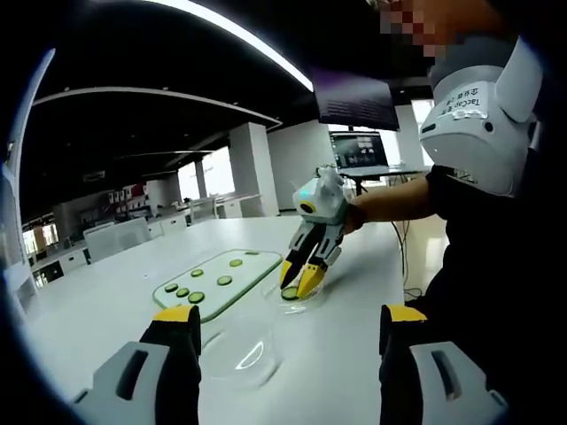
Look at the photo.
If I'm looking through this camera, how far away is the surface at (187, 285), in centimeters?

33.9 cm

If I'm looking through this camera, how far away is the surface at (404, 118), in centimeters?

351.9 cm

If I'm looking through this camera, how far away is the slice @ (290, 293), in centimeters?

28.2 cm

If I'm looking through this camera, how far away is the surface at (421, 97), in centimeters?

308.6 cm

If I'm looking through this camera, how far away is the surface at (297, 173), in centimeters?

507.2 cm

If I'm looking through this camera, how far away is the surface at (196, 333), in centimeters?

7.9 cm

